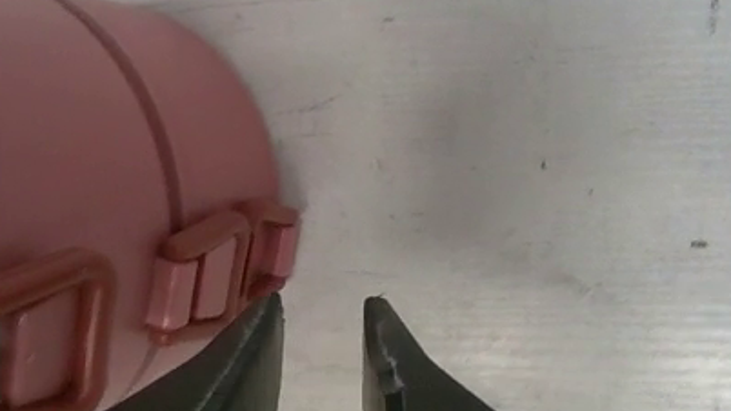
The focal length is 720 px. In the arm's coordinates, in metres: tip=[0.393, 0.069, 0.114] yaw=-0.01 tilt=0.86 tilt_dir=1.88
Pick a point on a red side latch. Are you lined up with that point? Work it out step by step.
Red side latch: pixel (231, 259)
Going straight down, the gripper lands at: (433, 260)
Offset right in the picture ≈ -0.048 m
Offset up in the picture ≈ 0.004 m
Picture right, in the arm's axes = (cos(yaw), sin(yaw)) = (cos(-0.01), sin(-0.01)) = (1.000, -0.010)
Picture up, in the arm's axes = (-sin(yaw), cos(yaw)) = (0.010, 1.000)
Move = offset right * picture right + offset up * picture up = -0.048 * (1.000, -0.010) + 0.004 * (0.010, 1.000) = (-0.048, 0.004) m
Goal = tip + move = (0.393, 0.069) + (-0.048, 0.004) = (0.345, 0.073) m
Distance to move = sqrt((-0.048)^2 + 0.004^2) = 0.048 m
Lined up (within 0.02 m)? 0.048 >= 0.02, so no
